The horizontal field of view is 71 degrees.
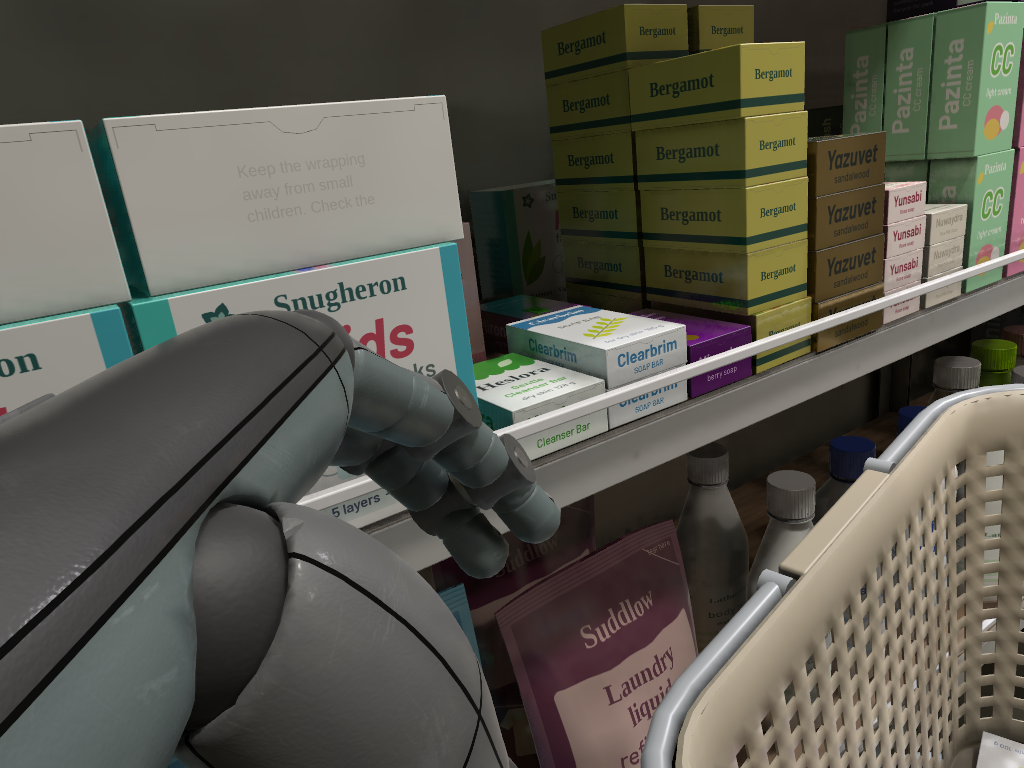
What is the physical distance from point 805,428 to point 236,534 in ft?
4.29

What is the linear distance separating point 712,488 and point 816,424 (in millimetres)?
684

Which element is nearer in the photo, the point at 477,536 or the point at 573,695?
the point at 477,536

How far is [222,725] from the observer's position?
0.261 feet

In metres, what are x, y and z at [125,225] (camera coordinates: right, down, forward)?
(-0.148, -0.061, 0.275)

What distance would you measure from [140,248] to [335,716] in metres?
0.23

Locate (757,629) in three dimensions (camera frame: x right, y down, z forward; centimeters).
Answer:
(13.4, 13.4, 39.3)

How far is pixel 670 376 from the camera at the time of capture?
401 mm

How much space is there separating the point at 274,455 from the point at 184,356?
0.78 inches

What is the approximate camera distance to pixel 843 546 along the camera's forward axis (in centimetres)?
45.3

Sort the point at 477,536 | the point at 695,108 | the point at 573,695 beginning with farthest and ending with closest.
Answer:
the point at 573,695 → the point at 695,108 → the point at 477,536

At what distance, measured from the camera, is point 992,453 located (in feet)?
2.54

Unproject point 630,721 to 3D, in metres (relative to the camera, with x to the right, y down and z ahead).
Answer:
(0.083, 0.236, 0.502)

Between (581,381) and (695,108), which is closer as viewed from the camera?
(581,381)

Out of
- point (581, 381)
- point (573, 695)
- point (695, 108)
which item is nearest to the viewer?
point (581, 381)

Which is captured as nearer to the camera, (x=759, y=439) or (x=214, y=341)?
(x=214, y=341)

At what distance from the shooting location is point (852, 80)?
632 millimetres

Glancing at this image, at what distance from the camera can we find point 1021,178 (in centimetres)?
61.9

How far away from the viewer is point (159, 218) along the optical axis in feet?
0.88

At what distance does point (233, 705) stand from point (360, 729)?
1.5 cm

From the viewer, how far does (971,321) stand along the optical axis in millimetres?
619

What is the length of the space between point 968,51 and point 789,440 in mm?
792

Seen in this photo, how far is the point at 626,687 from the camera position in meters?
0.51
